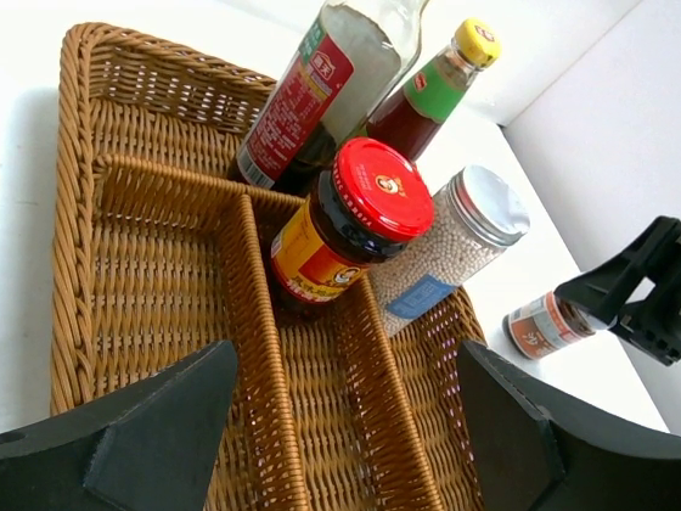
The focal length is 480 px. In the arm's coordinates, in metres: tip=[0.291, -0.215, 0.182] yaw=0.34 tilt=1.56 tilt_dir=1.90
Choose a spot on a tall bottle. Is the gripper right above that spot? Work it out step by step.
Tall bottle: pixel (359, 48)
Spot straight below the gripper: (182, 482)
Error right in the image ≈ 0.001 m
Error up in the image ≈ 0.204 m
Image right, in the arm's axes = (cos(yaw), sin(yaw)) = (cos(0.34), sin(0.34)) = (0.943, 0.333)
Image up, in the arm's axes = (-sin(yaw), cos(yaw)) = (-0.333, 0.943)
Move = error right * image right + error up * image up = 0.001 * (0.943, 0.333) + 0.204 * (-0.333, 0.943) = (-0.067, 0.193) m
Goal = tip + move = (0.291, -0.215) + (-0.067, 0.193) = (0.224, -0.022) m
Length of the move = sqrt((-0.067)^2 + 0.193^2) = 0.204 m
Lined up (within 0.02 m)? 0.204 >= 0.02, so no
